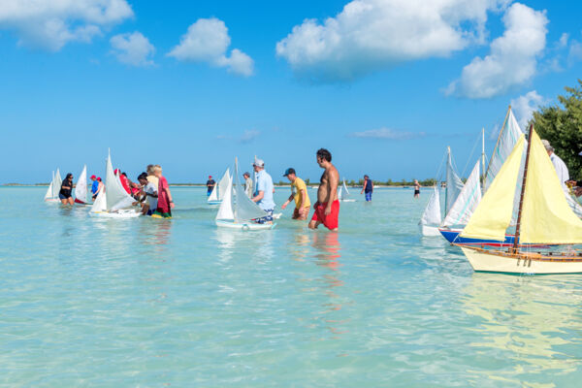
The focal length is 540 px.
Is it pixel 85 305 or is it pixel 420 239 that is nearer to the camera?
pixel 85 305

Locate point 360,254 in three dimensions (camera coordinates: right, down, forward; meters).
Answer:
(1.52, 1.33, 11.82)

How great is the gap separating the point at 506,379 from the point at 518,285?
13.7 ft

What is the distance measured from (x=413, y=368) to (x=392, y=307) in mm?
2161

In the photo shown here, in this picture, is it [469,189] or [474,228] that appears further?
[469,189]

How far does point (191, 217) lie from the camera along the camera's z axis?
2422cm

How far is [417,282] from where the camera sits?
8516mm

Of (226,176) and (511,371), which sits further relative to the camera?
(226,176)

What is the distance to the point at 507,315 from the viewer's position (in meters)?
6.40

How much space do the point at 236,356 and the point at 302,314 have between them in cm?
160

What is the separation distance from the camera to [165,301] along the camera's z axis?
23.3 feet

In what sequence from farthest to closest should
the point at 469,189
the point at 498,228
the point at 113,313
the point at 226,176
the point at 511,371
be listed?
the point at 226,176 → the point at 469,189 → the point at 498,228 → the point at 113,313 → the point at 511,371

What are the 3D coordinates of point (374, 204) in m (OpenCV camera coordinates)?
(6.48, 0.79, 41.56)

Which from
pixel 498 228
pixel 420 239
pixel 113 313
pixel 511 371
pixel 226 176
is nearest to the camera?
pixel 511 371

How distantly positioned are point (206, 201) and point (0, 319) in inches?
1650

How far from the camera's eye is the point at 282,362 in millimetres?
4844

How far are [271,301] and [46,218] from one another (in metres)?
19.5

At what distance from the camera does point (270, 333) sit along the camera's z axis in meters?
5.68

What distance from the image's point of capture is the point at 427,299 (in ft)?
23.9

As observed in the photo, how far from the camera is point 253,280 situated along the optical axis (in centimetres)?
860

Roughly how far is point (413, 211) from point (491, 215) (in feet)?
71.9

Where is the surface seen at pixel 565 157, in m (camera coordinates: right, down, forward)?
(19.93, -2.64, 39.00)

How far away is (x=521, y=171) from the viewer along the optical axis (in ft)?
36.6
